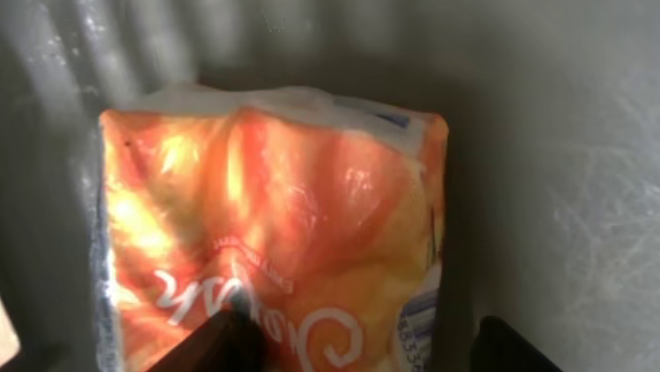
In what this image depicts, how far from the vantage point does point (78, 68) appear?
0.375ft

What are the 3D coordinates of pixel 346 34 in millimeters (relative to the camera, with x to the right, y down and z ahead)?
(3, -29, 99)

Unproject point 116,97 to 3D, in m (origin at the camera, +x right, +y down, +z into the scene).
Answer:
(-0.046, -0.019, 0.114)

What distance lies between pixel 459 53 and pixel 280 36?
3.5 cm

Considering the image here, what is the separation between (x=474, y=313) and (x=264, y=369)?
0.146 feet

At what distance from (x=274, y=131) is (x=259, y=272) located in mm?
23

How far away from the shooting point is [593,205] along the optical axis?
0.098m

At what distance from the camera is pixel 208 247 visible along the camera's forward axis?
0.301 ft

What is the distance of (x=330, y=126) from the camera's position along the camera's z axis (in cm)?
8.0

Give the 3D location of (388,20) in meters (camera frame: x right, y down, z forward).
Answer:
(0.011, -0.031, 0.097)

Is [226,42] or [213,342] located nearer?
[213,342]

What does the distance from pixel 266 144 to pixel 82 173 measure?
63 millimetres

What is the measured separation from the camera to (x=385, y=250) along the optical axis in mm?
81

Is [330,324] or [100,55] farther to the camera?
[100,55]

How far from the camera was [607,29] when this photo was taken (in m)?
0.089

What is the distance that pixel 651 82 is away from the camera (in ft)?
0.294

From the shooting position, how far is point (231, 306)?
0.091 m

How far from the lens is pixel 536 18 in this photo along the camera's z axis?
9.1 centimetres

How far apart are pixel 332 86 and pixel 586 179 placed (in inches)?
2.04

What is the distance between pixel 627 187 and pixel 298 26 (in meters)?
0.070

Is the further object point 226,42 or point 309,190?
point 226,42
